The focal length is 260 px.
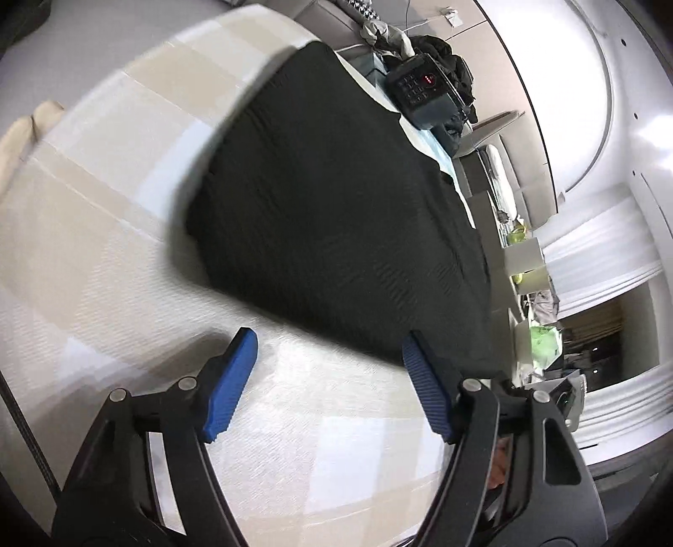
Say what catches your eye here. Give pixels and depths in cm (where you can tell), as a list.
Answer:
- pale checked tablecloth [105, 202]
- black garment [336, 202]: 19.8 cm

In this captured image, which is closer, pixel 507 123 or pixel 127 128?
pixel 127 128

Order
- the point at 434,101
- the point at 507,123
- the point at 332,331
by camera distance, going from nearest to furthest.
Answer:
the point at 332,331 < the point at 434,101 < the point at 507,123

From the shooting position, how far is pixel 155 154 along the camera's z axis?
4.98 inches

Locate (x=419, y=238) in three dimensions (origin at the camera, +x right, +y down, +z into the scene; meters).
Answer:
(0.101, -0.033, 0.282)

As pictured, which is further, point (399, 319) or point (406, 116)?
point (406, 116)

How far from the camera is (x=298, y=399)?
0.151 m

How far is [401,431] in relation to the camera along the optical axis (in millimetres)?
208

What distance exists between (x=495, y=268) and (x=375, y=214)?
0.651 m

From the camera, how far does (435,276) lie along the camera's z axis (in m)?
0.289

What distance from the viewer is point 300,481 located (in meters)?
0.127

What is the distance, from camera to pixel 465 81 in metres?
1.276

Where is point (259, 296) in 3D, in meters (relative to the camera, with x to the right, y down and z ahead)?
(-0.040, 0.016, 0.142)

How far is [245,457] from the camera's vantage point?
0.368 ft

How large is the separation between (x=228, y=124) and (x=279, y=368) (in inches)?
7.19

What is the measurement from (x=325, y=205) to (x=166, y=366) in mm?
148

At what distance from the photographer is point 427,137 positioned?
37.59 inches

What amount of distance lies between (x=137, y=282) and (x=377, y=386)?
0.194m
